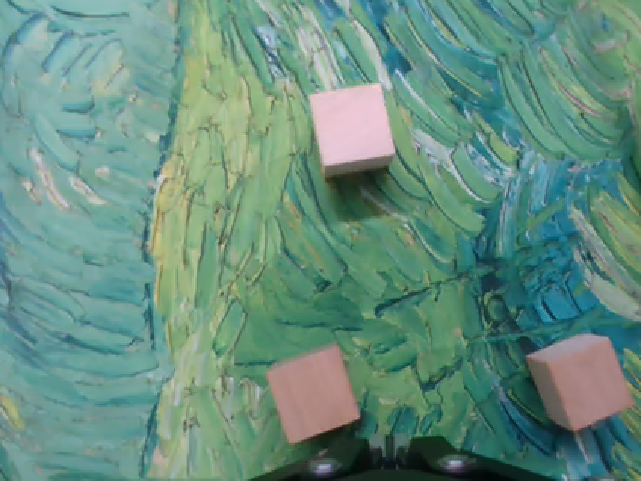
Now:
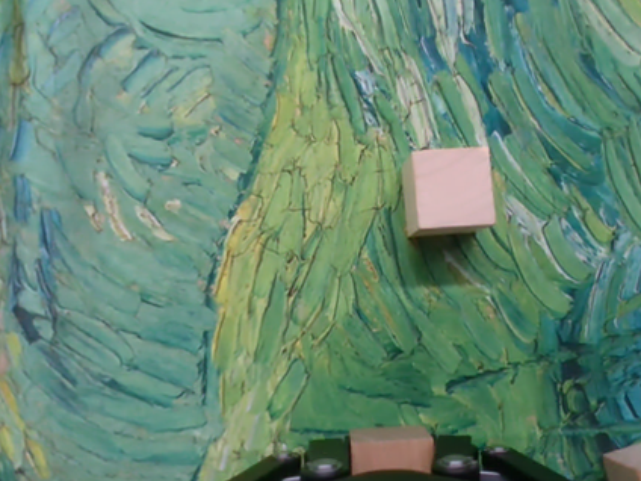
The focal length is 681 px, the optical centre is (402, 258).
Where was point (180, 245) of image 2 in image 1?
[114, 208]
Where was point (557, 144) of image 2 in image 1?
[456, 75]
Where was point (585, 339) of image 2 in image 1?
[500, 254]
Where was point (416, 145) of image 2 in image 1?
[322, 91]
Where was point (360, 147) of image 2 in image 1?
[270, 98]
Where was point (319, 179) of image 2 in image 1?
[235, 133]
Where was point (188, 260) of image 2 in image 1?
[122, 221]
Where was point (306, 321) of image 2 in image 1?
[238, 265]
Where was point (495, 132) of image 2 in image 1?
[396, 70]
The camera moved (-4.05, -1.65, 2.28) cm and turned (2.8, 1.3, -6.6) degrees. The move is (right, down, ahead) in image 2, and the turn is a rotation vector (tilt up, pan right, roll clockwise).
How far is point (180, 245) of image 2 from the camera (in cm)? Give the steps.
Same point in image 1: (114, 208)
Lens distortion: small
Corrected for the turn = (114, 208) rotated by (-2.8, -1.3, 6.6) degrees = (103, 207)
Parallax in x = 103 - 180 = -77 px
Pixels from centre = 103 - 402 = -299 px
Depth = (focal length · move right - pixels from centre · move ahead) / parallax = (681 · (-4.05) - (-299) · 2.28) / (-77) = (-2758.05 - (-681.72)) / (-77) = -2076.33 / (-77) = 27.0 cm
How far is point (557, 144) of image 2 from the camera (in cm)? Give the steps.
Same point in image 1: (456, 75)
Lens distortion: small
Corrected for the turn = (456, 75) rotated by (-2.8, -1.3, 6.6) degrees = (458, 117)
Parallax in x = 458 - 557 = -99 px
Pixels from centre = 458 - 402 = 56 px
Depth = (focal length · move right - pixels from centre · move ahead) / parallax = (681 · (-4.05) - 56 · 2.28) / (-99) = (-2758.05 - 127.68) / (-99) = -2885.73 / (-99) = 29.1 cm
